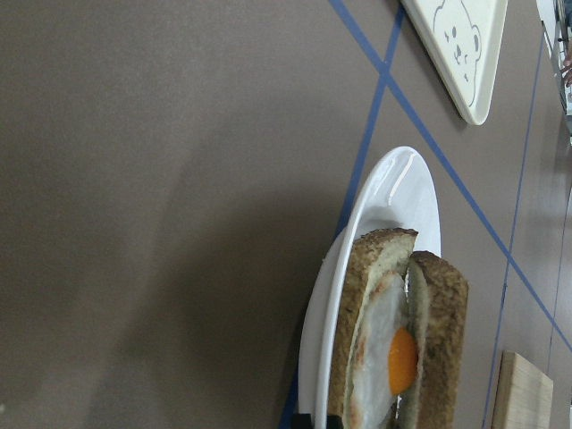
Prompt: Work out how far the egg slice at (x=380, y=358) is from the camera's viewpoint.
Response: 20.2 cm.

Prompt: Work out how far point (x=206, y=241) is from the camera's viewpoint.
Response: 18.5 cm.

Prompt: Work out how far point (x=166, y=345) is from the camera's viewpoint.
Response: 17.1 cm.

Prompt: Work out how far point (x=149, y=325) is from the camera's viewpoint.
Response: 16.5 cm.

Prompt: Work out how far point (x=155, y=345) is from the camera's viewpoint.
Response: 16.7 cm.

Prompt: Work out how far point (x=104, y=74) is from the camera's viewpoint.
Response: 14.8 cm.

